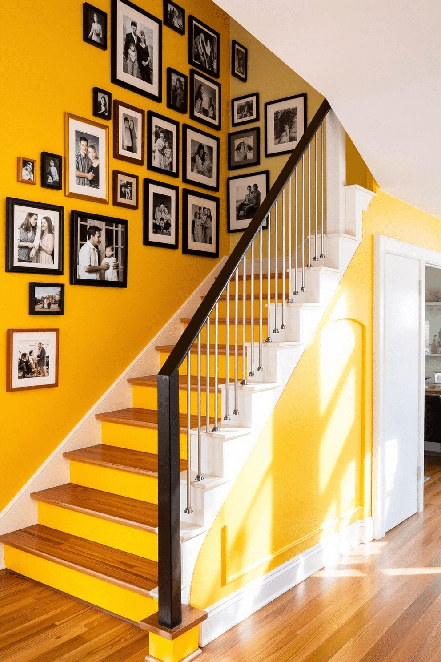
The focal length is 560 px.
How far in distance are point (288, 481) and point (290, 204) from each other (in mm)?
1540

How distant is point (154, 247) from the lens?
14.0 feet

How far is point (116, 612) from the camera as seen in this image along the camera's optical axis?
274 cm

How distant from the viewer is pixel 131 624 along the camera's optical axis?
267 centimetres

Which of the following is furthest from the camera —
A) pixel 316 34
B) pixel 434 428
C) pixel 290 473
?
pixel 434 428

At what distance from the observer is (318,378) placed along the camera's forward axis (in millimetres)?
3438

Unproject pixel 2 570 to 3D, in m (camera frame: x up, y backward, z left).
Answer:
(-1.38, -3.23, 1.25)

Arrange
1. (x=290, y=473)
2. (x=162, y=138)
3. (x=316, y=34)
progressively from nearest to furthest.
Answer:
(x=316, y=34) → (x=290, y=473) → (x=162, y=138)

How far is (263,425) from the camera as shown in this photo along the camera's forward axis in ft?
9.66

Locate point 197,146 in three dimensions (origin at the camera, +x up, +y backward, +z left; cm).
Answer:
(155, -472, 19)

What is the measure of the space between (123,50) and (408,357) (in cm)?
312

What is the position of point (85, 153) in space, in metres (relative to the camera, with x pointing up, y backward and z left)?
(1.16, -3.67, 0.89)

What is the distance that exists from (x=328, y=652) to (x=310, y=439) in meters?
1.17

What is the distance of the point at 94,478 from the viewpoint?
11.1 feet

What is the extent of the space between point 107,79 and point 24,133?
88 centimetres

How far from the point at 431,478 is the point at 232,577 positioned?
3.47 meters

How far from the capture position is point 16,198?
325cm

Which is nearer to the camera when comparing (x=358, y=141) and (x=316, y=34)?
(x=316, y=34)

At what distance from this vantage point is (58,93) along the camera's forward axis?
3.54m

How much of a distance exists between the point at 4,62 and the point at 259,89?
249 centimetres

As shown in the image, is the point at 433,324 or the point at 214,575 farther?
the point at 433,324

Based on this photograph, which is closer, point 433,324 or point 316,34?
point 316,34

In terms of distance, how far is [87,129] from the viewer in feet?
12.1
